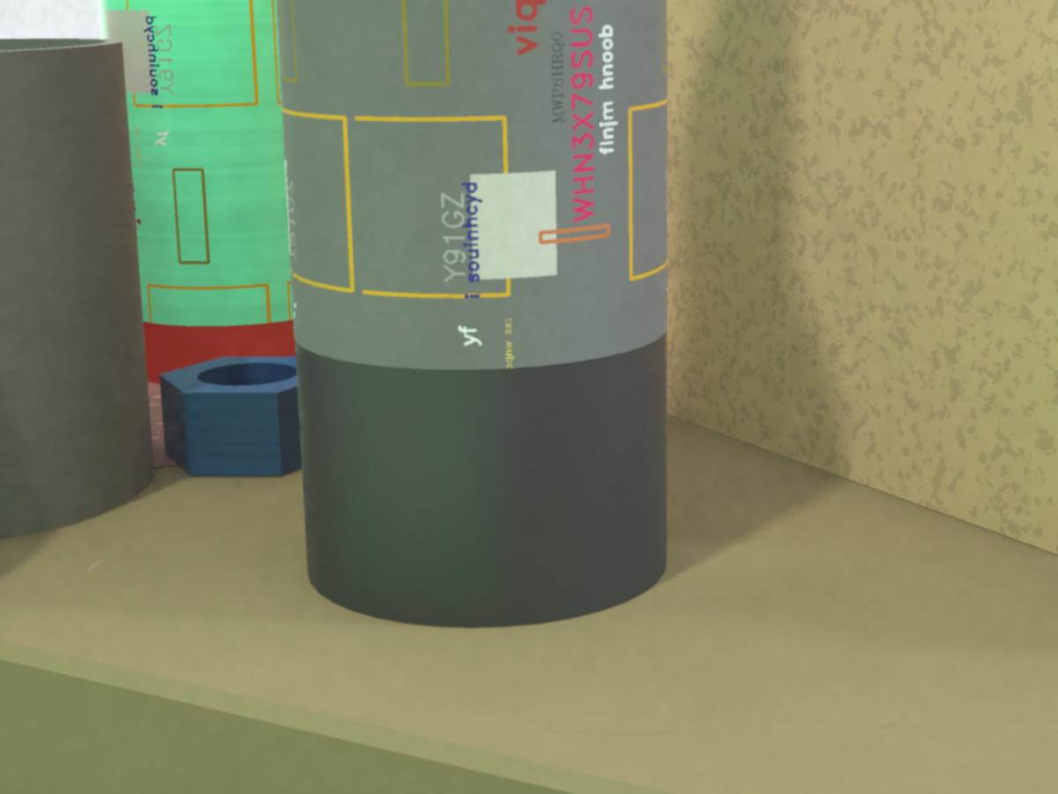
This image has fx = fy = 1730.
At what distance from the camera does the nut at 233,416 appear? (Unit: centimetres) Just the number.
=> 33.9
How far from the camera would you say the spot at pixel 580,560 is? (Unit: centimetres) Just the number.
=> 26.3
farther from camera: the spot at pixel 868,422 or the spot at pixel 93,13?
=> spot at pixel 93,13
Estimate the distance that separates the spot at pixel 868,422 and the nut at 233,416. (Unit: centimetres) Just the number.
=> 12.2
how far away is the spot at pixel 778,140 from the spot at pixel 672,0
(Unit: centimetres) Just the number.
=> 4.4
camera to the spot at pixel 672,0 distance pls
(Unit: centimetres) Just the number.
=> 36.0
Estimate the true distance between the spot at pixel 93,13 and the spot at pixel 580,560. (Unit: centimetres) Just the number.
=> 451.3
